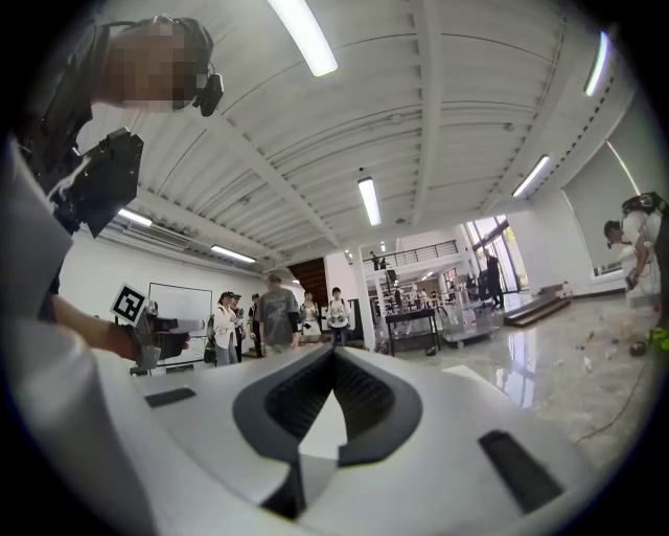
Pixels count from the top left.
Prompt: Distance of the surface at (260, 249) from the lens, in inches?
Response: 145.0 in.

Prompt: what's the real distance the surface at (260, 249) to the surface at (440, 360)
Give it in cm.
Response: 442.6 cm.

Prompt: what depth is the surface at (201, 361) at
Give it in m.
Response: 2.180 m.

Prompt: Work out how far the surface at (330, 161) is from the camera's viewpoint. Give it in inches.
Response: 70.1 in.

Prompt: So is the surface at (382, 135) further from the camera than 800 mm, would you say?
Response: Yep.

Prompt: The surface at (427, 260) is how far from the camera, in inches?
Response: 184.5 in.

